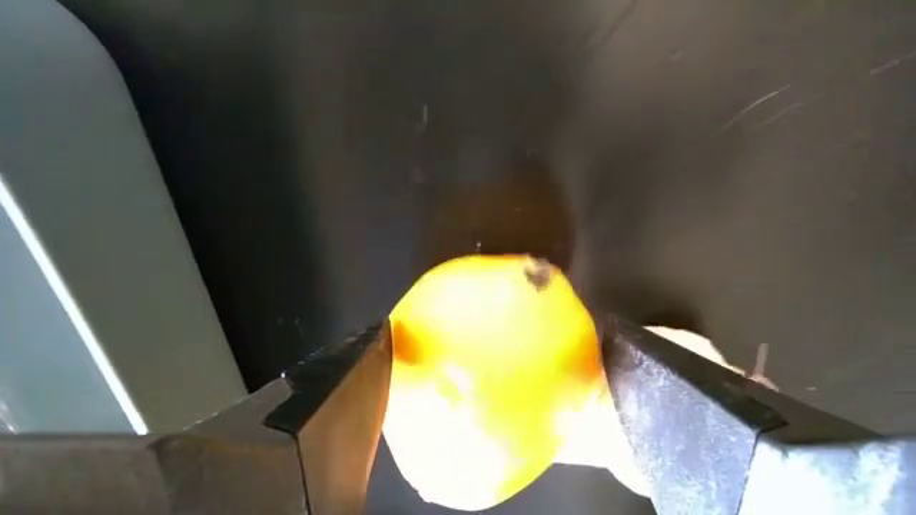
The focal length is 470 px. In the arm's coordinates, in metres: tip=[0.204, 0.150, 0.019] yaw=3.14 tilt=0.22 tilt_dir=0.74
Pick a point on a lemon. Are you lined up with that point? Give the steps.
Lemon: at (494, 374)
Spot straight below the gripper: (503, 342)
Gap right in the picture ≈ -0.001 m
Gap up in the picture ≈ 0.005 m (measured parallel to the ground, though from here the point appears below the landing spot)
Picture right, in the arm's axes = (cos(yaw), sin(yaw)) = (cos(3.14), sin(3.14)) = (-1.000, 0.002)
Picture up, in the arm's axes = (-sin(yaw), cos(yaw)) = (-0.002, -1.000)
Move = gap right · picture right + gap up · picture up = -0.001 · (-1.000, 0.002) + 0.005 · (-0.002, -1.000) = (0.001, -0.005) m
New position = tip + move = (0.204, 0.150) + (0.001, -0.005) = (0.205, 0.145) m
Length of the move = √(0.001² + (-0.005)²) = 0.005 m
Lined up (within 0.02 m)? 0.005 < 0.02, so yes
